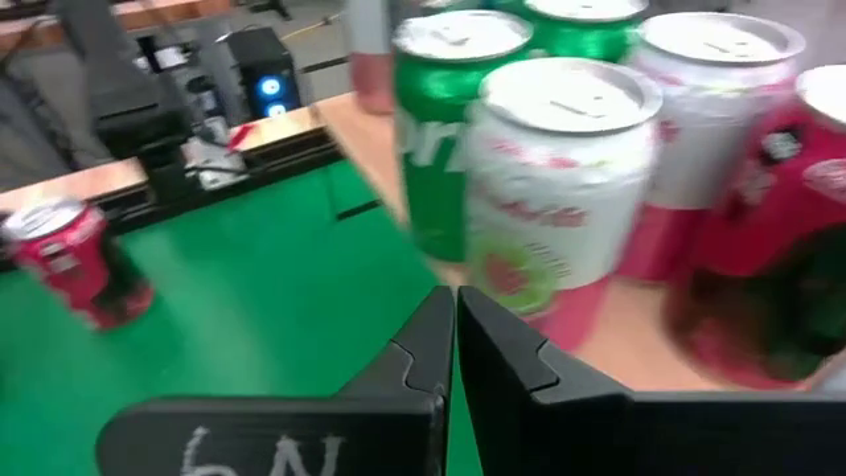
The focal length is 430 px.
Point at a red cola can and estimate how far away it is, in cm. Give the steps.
Pixel: (62, 243)
Edges: (37, 205), (117, 326)
Span in the image = √((117 − 37)² + (326 − 205)²) = 145 px
Physical span ≈ 12.4 cm
Depth = focal length × physical span / span in the image = 430 × 12.4 / 145 = 36.8 cm
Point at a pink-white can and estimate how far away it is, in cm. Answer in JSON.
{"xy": [718, 57], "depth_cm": 15.7}
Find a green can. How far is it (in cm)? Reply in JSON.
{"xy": [454, 45], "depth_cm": 17.5}
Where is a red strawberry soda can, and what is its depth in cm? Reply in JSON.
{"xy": [756, 302], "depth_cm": 15.2}
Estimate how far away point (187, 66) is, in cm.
236.5
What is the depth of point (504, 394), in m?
0.066
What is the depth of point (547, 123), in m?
0.131
